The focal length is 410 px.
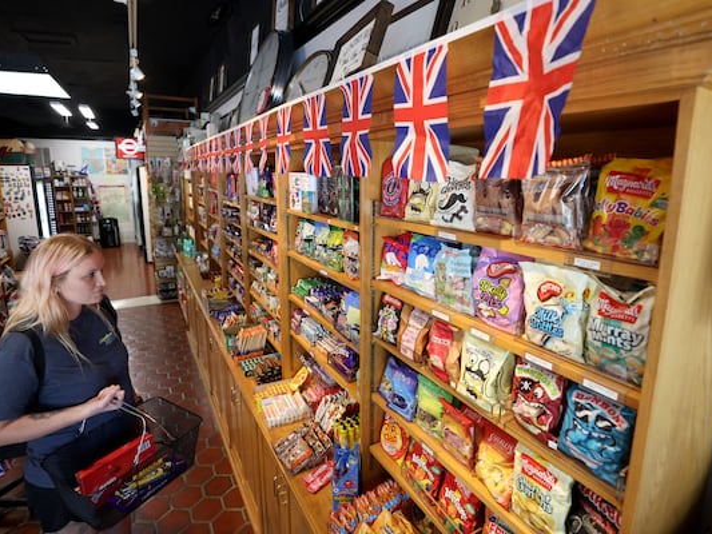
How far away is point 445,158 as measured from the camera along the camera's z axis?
1.15m

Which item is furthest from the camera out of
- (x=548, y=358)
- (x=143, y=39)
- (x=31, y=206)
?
(x=31, y=206)

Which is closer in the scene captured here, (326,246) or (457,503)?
(457,503)

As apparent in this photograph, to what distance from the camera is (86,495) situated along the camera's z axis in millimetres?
1599

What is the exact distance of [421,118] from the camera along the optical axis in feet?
3.91

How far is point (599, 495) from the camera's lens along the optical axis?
981mm

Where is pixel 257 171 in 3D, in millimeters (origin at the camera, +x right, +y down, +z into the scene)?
(-812, -786, 3338)

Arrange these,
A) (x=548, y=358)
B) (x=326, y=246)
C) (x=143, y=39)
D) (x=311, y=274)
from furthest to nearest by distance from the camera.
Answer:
(x=143, y=39)
(x=311, y=274)
(x=326, y=246)
(x=548, y=358)

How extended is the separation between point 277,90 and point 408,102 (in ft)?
6.94

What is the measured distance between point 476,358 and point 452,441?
0.35 metres

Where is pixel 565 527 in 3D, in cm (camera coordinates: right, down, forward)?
(54, 67, 104)

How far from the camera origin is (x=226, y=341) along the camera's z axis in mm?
3448

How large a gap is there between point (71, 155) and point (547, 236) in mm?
17582

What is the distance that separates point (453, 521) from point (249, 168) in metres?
2.86

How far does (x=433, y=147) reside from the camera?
1.17 meters

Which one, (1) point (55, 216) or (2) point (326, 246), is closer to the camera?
(2) point (326, 246)

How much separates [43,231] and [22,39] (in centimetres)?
943

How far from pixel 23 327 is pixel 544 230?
1.95m

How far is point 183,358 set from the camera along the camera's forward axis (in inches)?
216

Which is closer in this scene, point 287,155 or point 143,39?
point 287,155

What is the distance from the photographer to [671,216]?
2.38 feet

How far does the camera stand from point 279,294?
107 inches

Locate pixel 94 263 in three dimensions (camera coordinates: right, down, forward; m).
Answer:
(-1.20, -0.02, 1.85)
